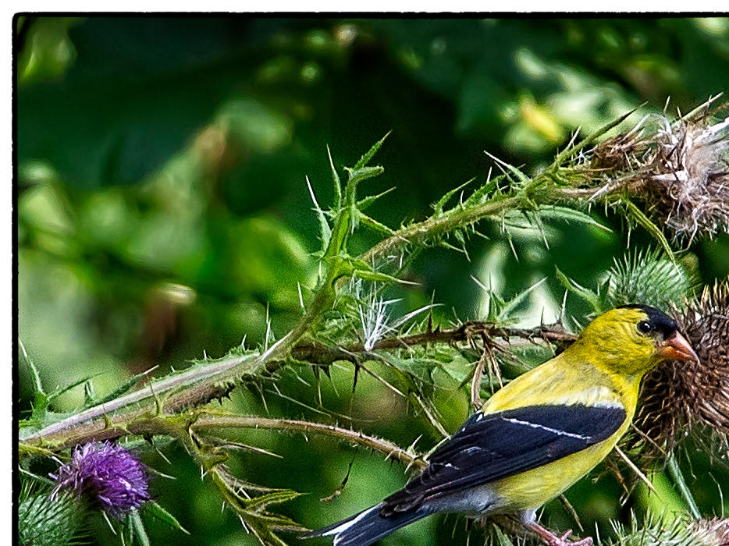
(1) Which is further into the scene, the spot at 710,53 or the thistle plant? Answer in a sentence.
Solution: In this photo, of the spot at 710,53 and the thistle plant, the more distant one is the spot at 710,53.
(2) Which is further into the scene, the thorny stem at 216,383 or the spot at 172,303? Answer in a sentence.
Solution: In this photo, of the thorny stem at 216,383 and the spot at 172,303, the more distant one is the spot at 172,303.
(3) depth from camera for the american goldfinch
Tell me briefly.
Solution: The american goldfinch is at a depth of 17 inches.
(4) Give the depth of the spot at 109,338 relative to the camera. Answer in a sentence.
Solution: Looking through the camera, the spot at 109,338 is about 18 inches away.
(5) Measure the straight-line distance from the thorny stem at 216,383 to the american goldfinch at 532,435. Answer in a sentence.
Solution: Measured point to point, the thorny stem at 216,383 and the american goldfinch at 532,435 are 4 inches apart.
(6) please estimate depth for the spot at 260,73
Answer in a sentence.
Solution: The spot at 260,73 has a depth from the camera of 19 inches.
